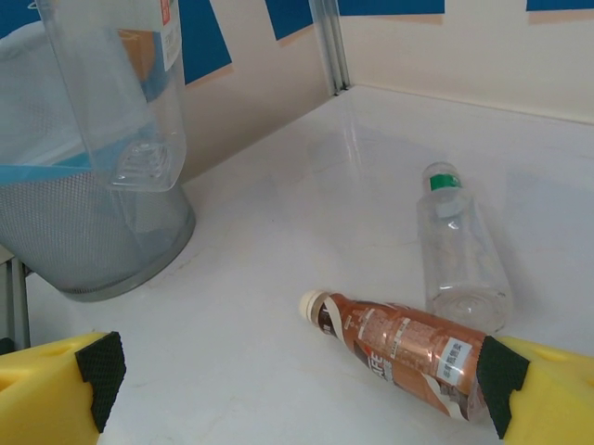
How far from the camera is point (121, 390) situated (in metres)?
0.350

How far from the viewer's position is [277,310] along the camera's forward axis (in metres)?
0.373

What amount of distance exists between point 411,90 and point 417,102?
7.0 cm

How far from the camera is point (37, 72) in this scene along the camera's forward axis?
0.314 meters

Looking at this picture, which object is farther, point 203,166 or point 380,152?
point 203,166

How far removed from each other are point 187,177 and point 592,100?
0.658 m

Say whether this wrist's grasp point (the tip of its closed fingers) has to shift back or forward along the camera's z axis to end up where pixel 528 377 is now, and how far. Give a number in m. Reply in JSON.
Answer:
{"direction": "back", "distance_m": 0.018}

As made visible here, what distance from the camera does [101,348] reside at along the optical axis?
8.5 cm

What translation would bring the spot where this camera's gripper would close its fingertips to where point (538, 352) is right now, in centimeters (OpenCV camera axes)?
(5.3, -0.5, -1.4)

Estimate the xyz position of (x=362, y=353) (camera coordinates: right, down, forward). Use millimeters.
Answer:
(51, 99, 275)

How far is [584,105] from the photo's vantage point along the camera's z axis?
19.14 inches

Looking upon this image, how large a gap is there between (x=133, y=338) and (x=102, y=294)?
0.093 meters

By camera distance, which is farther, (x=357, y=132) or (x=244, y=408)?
(x=357, y=132)

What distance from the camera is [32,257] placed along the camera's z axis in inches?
16.30

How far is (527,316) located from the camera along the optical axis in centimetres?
29.8

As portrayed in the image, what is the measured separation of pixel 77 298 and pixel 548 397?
51.7cm

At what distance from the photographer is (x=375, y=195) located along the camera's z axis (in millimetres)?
475

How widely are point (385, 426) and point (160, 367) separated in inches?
8.70

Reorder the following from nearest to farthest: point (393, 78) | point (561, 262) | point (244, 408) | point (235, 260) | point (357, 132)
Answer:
1. point (244, 408)
2. point (561, 262)
3. point (235, 260)
4. point (357, 132)
5. point (393, 78)

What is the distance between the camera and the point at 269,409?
0.297 m

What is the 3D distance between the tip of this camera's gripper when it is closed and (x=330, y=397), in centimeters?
22.6

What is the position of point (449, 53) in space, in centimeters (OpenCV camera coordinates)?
(25.6, -28.1, 59.9)

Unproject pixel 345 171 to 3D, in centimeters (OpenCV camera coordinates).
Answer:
(7.4, -7.6, 53.7)

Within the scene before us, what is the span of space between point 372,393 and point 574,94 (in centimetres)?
48.7

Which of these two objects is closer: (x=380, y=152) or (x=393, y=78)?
(x=380, y=152)

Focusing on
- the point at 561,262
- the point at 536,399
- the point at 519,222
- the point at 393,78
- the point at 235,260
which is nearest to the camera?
the point at 536,399

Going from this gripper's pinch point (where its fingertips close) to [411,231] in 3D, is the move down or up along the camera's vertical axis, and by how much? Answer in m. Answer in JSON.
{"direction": "up", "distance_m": 0.024}
